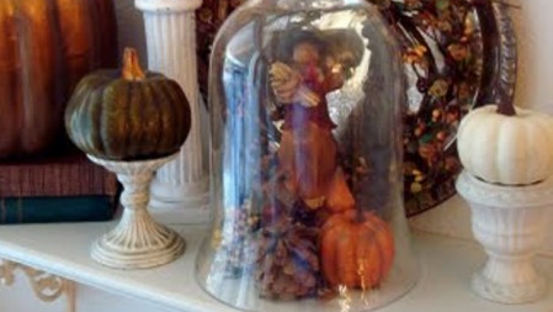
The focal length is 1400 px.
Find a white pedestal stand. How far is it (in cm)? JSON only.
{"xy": [173, 57], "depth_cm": 140.1}
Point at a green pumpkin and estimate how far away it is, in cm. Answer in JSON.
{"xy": [128, 114], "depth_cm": 127.0}
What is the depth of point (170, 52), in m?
1.400
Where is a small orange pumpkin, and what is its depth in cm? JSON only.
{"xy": [356, 249], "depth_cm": 124.1}
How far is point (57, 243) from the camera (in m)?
1.398
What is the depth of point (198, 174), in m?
1.439
